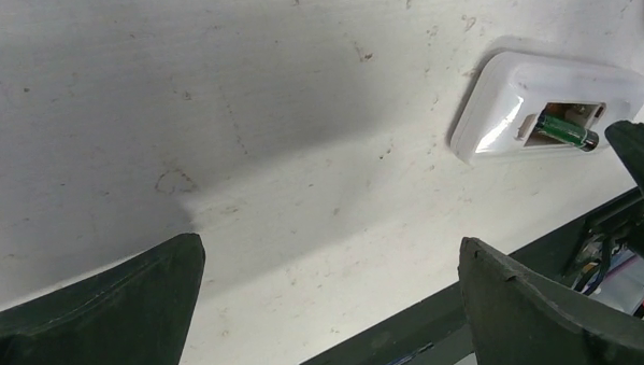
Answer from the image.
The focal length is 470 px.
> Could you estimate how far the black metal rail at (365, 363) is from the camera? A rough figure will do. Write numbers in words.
twelve inches
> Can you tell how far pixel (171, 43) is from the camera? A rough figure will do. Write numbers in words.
five inches
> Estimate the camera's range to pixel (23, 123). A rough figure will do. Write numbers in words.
four inches
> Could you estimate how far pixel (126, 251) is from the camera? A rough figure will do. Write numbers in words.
six inches
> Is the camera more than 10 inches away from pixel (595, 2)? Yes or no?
no
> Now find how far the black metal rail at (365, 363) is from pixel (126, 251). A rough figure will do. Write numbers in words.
eight inches
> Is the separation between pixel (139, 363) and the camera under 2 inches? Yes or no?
no
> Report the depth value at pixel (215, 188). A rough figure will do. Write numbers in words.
six inches
